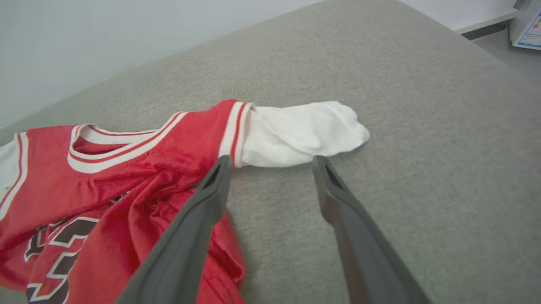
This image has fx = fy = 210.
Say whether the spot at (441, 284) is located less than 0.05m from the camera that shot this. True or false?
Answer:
False.
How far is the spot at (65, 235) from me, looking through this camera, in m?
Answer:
0.162m.
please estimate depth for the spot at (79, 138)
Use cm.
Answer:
21.1cm.
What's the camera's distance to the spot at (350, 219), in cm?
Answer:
7.3cm.
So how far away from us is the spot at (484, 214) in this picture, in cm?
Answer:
12.7cm.
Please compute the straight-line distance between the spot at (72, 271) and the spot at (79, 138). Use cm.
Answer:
14.4cm.
